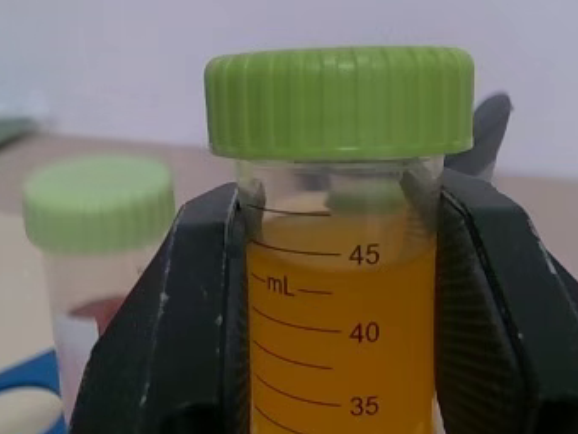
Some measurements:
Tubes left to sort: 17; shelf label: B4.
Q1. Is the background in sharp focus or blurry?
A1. The background is blurry.

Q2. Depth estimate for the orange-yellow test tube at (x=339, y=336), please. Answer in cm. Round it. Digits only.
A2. 8

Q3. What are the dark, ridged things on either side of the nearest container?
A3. Gripper fingers

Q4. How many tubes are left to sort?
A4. There are 17 tubes left to sort.

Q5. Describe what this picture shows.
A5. A dark gripper holds a clear, graduated tube of orange liquid with a green ribbed cap, while another green-capped container stands blurred in the background.

